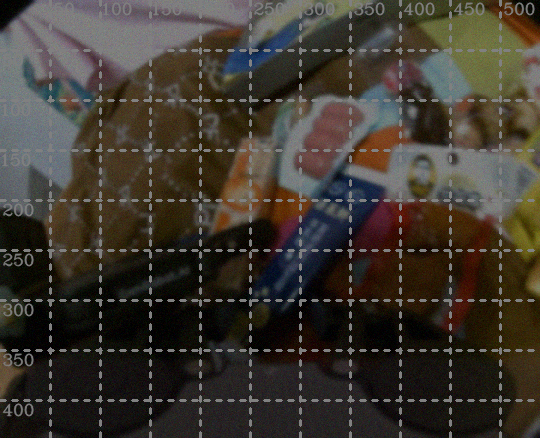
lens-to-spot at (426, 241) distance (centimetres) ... 11.2
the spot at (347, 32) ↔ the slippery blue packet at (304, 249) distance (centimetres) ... 17.9
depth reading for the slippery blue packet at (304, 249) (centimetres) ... 15.2
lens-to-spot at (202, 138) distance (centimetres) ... 23.6
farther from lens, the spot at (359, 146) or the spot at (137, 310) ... spot at (359, 146)
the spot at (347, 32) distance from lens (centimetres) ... 14.7
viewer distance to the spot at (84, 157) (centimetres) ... 32.2
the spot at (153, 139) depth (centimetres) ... 26.2
